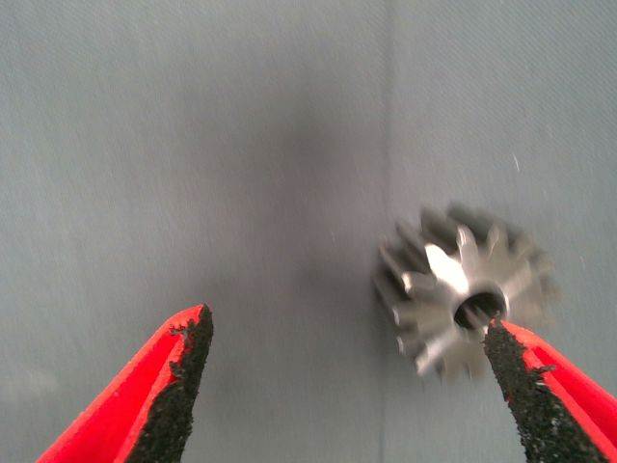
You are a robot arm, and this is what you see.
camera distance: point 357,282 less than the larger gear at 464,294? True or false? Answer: False.
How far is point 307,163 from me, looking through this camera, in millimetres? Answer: About 122 mm.
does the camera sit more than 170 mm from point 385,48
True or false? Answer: False.
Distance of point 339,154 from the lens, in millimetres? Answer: About 122 mm.
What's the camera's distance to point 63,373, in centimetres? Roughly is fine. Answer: About 14 cm.
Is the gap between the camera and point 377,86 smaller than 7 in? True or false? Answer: True.
